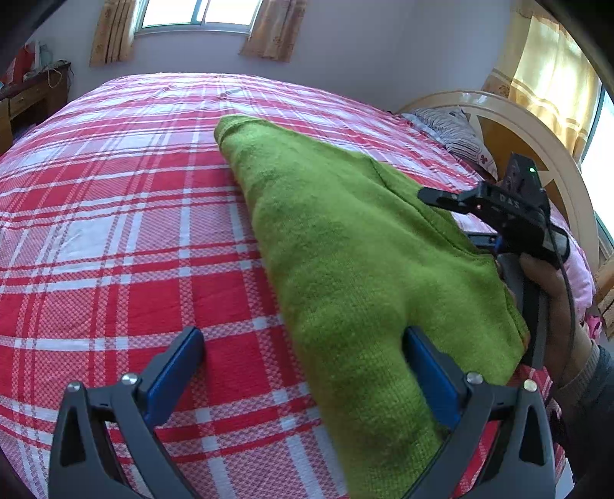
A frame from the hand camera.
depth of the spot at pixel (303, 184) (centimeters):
13.5
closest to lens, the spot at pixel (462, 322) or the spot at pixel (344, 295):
spot at pixel (344, 295)
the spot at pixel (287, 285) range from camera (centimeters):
10.9
